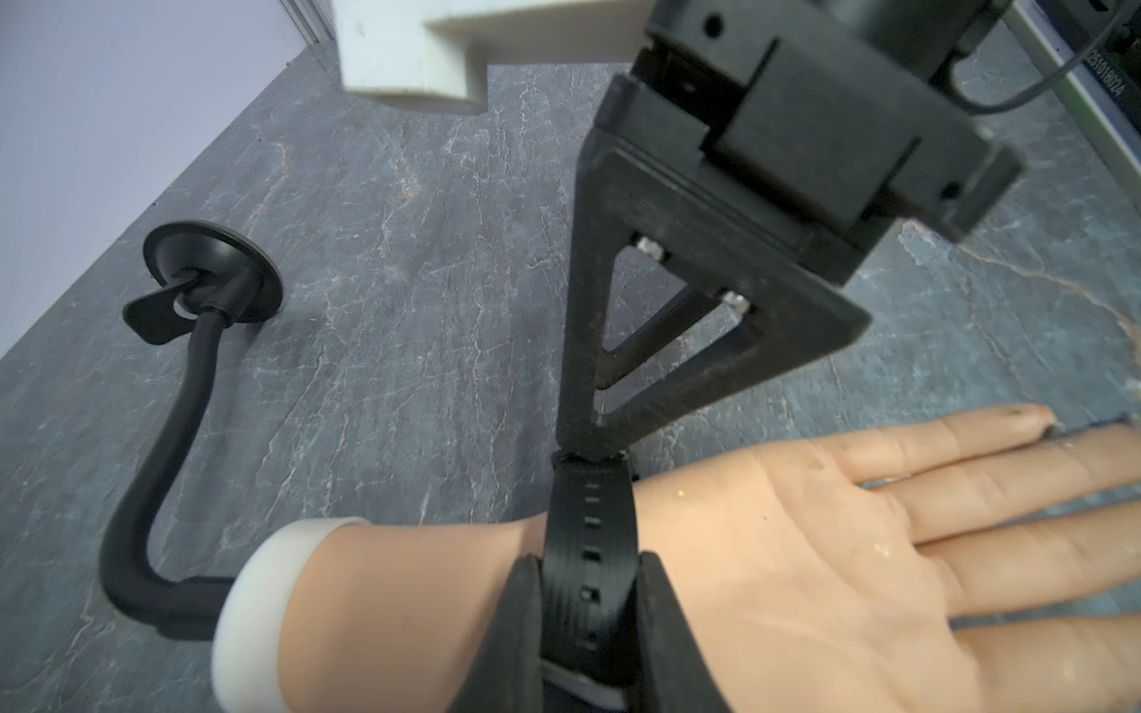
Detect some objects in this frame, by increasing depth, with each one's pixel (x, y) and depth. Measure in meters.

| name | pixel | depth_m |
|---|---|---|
| mannequin hand | [830, 573] | 0.103 |
| black suction cup mount | [199, 266] | 0.212 |

